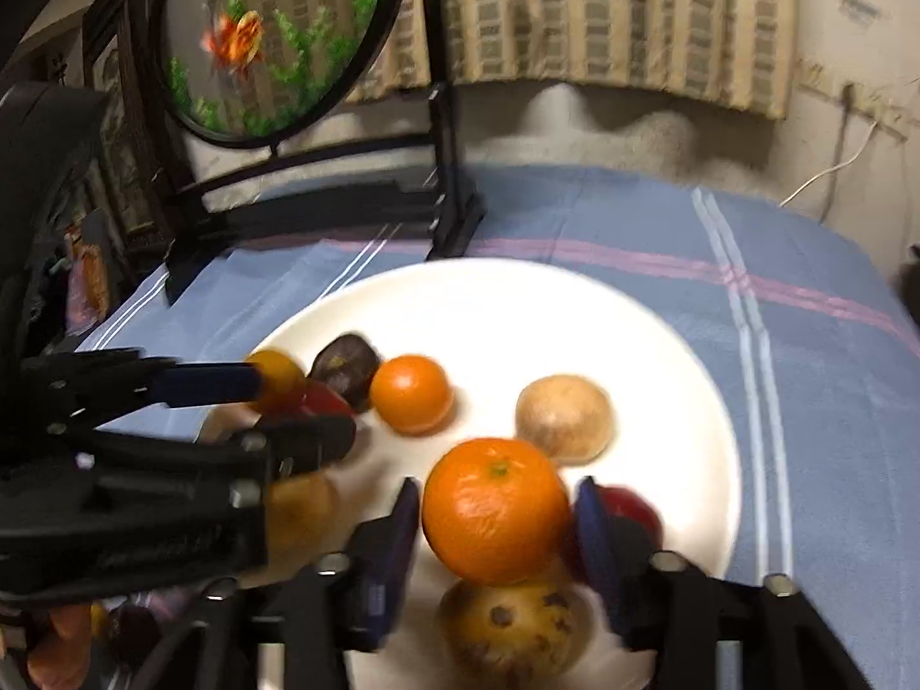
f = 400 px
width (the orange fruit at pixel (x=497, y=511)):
4 centimeters
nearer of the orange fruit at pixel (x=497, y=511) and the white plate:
the orange fruit
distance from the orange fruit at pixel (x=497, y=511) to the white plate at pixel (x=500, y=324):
15 centimeters
